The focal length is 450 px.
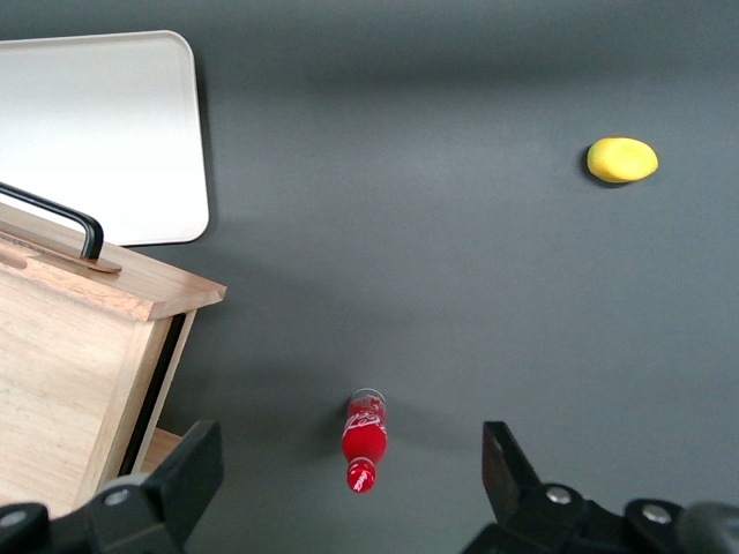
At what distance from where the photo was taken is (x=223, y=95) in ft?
1.907

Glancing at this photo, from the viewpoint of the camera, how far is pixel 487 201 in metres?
0.599

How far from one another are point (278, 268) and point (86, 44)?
0.381 metres

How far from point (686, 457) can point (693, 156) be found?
42.7 centimetres

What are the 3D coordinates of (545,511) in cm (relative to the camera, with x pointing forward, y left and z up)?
(9.0, -3.5, -4.8)

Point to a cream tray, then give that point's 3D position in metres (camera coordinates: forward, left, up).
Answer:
(103, 127), at (0.583, 0.359, 0.199)

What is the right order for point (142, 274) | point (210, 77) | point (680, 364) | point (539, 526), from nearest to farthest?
point (539, 526), point (142, 274), point (210, 77), point (680, 364)

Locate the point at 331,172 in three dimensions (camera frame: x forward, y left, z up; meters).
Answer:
(0.594, 0.057, 0.140)

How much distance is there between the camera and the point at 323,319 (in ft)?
2.015

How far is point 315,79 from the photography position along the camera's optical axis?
58.1cm

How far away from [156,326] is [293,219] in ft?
0.972

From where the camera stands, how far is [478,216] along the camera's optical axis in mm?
601

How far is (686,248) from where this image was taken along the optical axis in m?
0.607

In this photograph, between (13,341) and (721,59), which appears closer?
(13,341)

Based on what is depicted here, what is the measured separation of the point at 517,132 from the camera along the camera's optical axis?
58.9 centimetres

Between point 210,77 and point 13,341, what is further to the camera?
point 210,77

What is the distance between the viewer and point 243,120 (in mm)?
585

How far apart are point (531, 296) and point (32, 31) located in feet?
2.441

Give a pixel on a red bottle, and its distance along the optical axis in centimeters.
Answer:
(363,443), 48.5 centimeters
